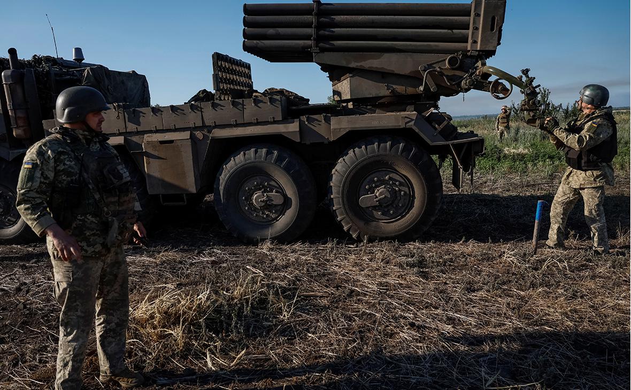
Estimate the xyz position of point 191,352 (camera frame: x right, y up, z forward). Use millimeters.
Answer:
(-870, -1103, 3105)

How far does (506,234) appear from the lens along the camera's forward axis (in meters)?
5.72

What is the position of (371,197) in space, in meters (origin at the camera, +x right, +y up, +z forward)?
(0.66, -0.03, 5.24)

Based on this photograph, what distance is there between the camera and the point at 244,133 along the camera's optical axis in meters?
5.32

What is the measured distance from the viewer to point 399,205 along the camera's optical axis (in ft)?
17.3

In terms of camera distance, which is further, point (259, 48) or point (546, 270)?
point (259, 48)

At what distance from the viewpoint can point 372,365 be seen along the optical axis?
2.93m

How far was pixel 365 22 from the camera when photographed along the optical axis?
5477 mm

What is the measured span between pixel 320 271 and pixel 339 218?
100 cm

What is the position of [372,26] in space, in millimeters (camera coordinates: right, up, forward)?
(710, 2079, 5480)

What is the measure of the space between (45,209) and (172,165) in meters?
3.14

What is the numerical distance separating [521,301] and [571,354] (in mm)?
797

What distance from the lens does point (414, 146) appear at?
5.13 m

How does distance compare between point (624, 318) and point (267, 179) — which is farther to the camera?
point (267, 179)

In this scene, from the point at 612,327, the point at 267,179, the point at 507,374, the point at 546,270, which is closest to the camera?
the point at 507,374

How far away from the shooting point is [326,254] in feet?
16.4

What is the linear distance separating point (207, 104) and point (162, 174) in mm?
1029

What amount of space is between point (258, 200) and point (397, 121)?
6.21 feet

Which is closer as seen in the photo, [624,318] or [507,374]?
[507,374]

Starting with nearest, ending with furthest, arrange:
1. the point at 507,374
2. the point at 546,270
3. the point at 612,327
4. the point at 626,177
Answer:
the point at 507,374
the point at 612,327
the point at 546,270
the point at 626,177

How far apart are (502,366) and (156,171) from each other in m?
4.38

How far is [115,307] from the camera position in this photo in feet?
9.28

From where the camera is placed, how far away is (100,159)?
2.60m
